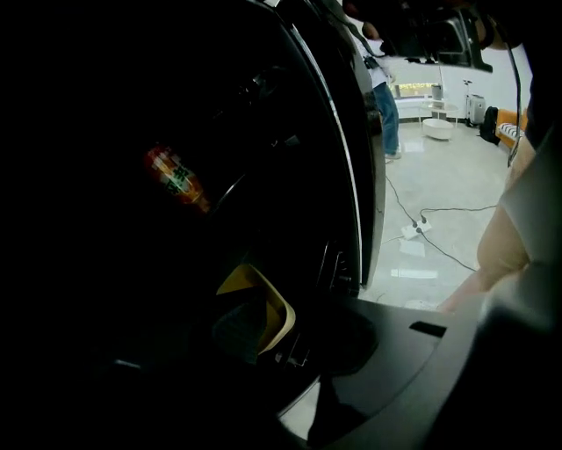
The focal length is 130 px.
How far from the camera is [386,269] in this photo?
782 millimetres

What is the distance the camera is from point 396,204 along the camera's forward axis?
0.996 meters

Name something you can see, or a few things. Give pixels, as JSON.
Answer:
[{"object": "yellow container", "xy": [268, 307]}, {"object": "can", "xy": [176, 177]}]

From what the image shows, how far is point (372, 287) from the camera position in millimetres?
765

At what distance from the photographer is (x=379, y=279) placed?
770 mm

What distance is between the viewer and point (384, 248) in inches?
34.52

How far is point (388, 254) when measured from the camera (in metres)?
0.833

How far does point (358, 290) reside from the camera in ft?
2.553

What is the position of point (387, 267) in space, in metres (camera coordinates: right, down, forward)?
(0.776, 0.319, 0.785)

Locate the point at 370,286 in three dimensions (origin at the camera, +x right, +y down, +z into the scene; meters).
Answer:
(0.615, 0.437, 0.763)

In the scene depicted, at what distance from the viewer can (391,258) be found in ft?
2.634
